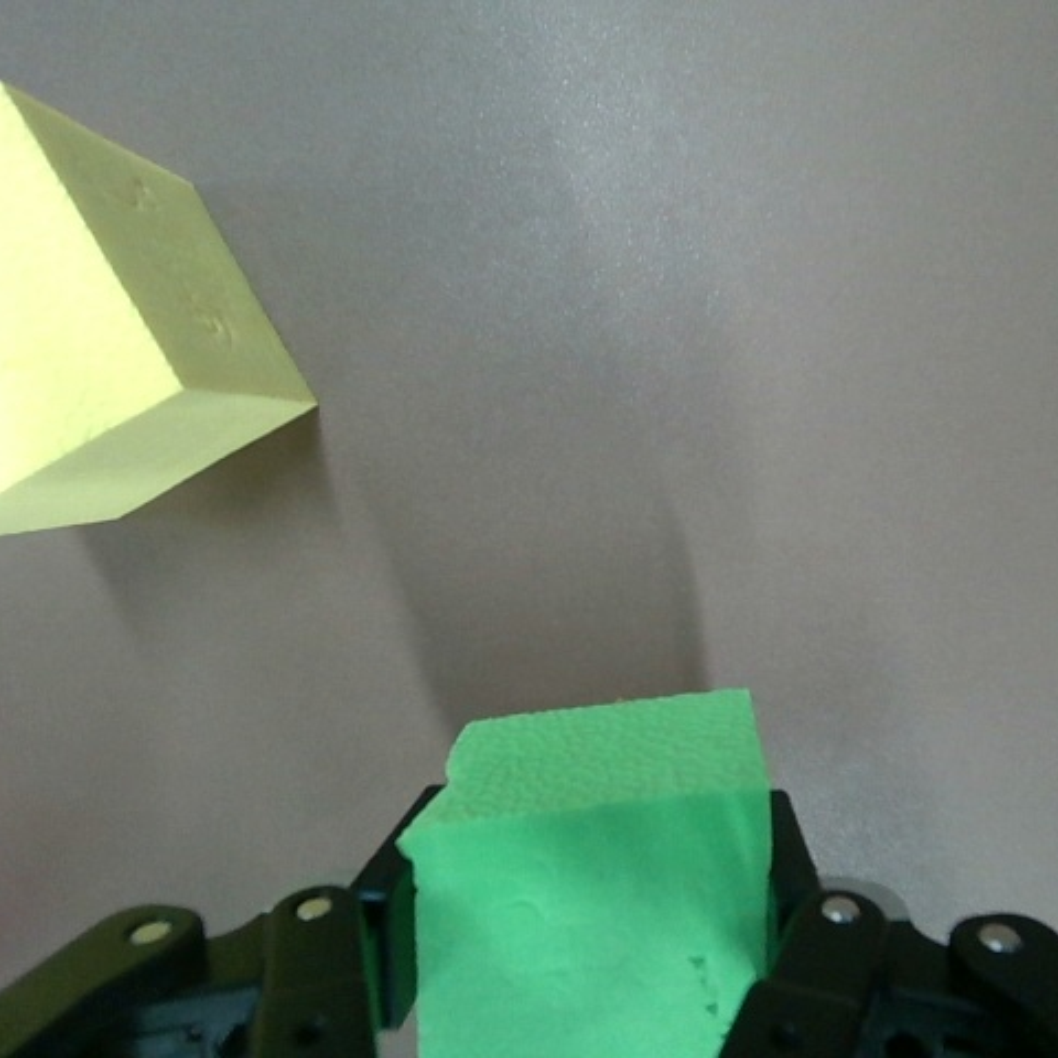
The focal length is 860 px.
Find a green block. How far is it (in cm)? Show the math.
Location: (589, 854)
Edge pixels: (416, 903), (767, 868)
Apparent size = sqrt((767 - 416)^2 + (903 - 868)^2) = 353 px
Actual size ≈ 5.2 cm
Distance = focal length * actual size / apparent size = 860 * 5.2 / 353 = 12.7 cm
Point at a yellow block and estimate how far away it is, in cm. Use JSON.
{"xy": [117, 358], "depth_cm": 15.0}
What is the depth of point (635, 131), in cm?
20.6
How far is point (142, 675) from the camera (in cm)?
22.0
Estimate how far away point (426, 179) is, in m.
0.21
